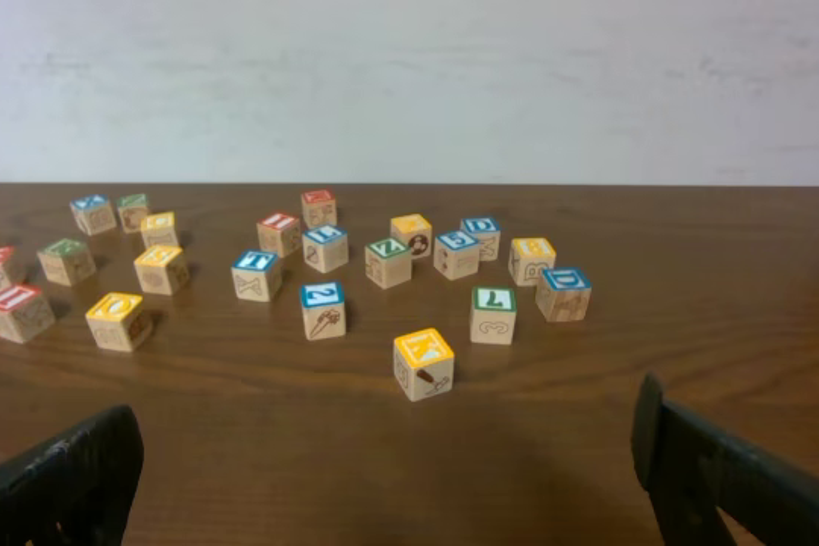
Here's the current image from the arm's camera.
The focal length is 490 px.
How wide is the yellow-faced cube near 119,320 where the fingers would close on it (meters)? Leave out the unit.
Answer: 0.037
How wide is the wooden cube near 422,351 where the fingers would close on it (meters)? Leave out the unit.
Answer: 0.041
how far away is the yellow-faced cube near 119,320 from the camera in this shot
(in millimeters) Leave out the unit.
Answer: 339
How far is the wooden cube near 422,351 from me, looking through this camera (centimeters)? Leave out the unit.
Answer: 30.9
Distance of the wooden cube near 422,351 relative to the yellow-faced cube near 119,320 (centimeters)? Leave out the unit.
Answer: 21.0
